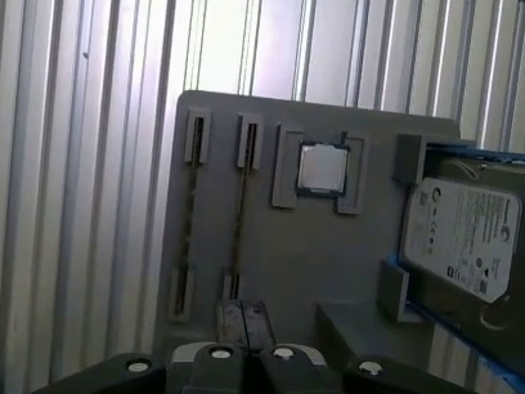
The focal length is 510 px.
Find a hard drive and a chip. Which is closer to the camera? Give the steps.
Hard drive: at (480, 243), depth ≈ 27.5 cm
Chip: at (321, 169), depth ≈ 35.3 cm
Depths: 27.5 < 35.3
Closer to the camera: hard drive
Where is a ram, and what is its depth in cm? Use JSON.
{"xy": [237, 216], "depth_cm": 36.3}
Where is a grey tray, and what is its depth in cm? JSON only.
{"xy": [306, 254], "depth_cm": 36.8}
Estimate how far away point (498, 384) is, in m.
0.39
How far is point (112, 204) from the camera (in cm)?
36.8
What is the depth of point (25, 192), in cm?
36.6
